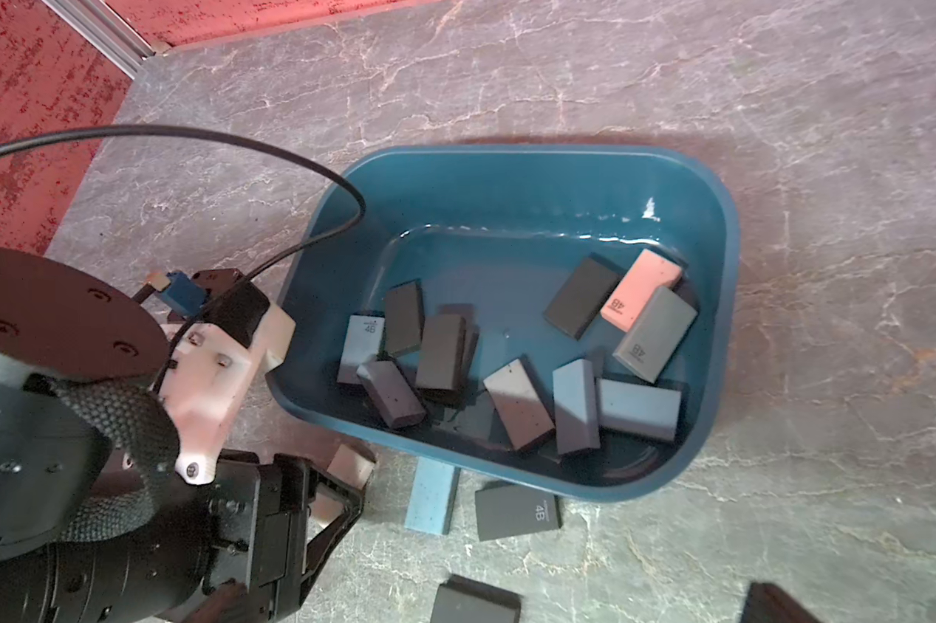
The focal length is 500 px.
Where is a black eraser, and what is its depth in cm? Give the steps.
Pixel: (575, 305)
Opposite edges: (560, 329), (603, 265)
Size in the image = sqrt((603 - 560)^2 + (329 - 265)^2) = 77 px
Actual size: about 4.4 cm
Distance from the camera = focal length * actual size / size in the image = 500 * 4.4 / 77 = 28.6 cm
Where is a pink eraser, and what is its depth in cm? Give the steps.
Pixel: (654, 272)
Opposite edges: (617, 326), (665, 258)
Size in the image = sqrt((665 - 617)^2 + (326 - 258)^2) = 83 px
Actual size: about 4.6 cm
Distance from the camera = focal length * actual size / size in the image = 500 * 4.6 / 83 = 27.7 cm
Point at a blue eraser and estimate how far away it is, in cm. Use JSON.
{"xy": [433, 489], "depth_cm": 28.5}
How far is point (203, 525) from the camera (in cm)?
21.0
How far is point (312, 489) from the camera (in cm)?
24.0
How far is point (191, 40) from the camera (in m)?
0.62
